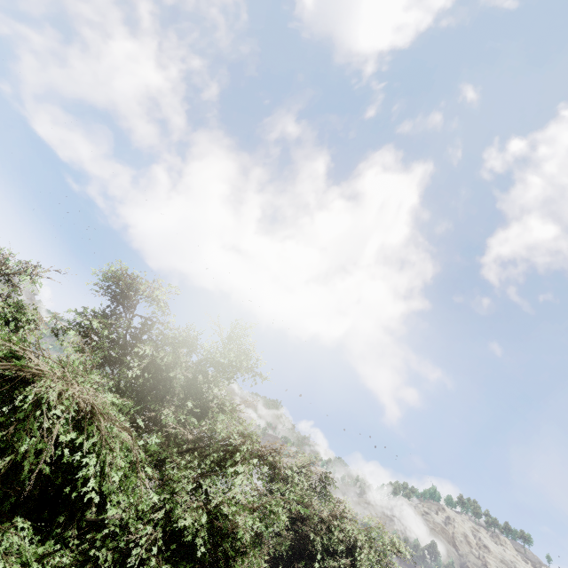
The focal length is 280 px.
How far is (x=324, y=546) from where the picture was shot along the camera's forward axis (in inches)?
335

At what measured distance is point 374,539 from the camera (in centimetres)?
830

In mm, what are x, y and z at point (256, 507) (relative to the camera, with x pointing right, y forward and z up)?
(-387, 4062, -3193)

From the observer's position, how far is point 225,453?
15.4 ft

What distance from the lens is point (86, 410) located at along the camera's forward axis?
2.52 metres

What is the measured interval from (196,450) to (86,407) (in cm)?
308

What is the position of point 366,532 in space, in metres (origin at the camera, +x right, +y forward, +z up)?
(2.55, 8.84, -7.72)

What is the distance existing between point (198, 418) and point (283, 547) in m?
5.17

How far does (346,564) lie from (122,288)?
31.3ft

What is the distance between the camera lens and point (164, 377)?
16.5ft

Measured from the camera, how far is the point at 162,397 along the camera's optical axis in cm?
533

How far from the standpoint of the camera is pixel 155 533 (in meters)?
3.34

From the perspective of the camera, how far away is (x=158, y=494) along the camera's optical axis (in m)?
3.82

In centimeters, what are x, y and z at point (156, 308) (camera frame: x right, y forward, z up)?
(-212, 473, -41)

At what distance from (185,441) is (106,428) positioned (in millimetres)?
3086

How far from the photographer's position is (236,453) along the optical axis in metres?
4.45
